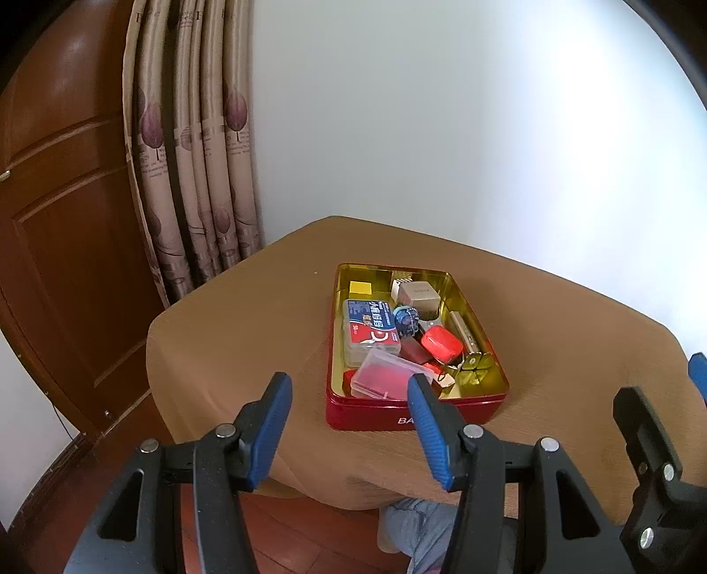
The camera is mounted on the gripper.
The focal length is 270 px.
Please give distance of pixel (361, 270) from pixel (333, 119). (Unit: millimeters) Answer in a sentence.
It comes to 474 millimetres.
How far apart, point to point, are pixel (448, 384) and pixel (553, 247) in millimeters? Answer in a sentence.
They're about 454 millimetres apart.
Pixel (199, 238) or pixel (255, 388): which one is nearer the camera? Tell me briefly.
Pixel (255, 388), it seems.
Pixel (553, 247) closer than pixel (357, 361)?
nope
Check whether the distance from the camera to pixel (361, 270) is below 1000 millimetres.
yep
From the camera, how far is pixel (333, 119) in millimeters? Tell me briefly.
About 596 millimetres from the camera.
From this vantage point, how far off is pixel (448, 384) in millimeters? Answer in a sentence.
I'd say 268 millimetres.
